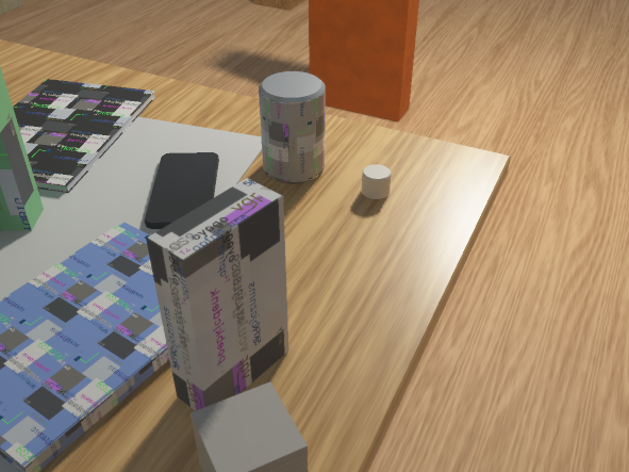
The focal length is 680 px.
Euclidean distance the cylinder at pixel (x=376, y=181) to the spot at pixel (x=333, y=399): 284 mm
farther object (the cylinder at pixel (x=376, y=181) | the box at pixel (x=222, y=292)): the cylinder
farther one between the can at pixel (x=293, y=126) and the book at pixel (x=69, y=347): the can
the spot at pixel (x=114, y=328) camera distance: 586 mm
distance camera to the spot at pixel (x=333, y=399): 550 mm
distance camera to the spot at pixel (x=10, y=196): 692 mm
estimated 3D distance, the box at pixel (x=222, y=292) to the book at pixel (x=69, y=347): 174 mm
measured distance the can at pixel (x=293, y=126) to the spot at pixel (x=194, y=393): 333 mm
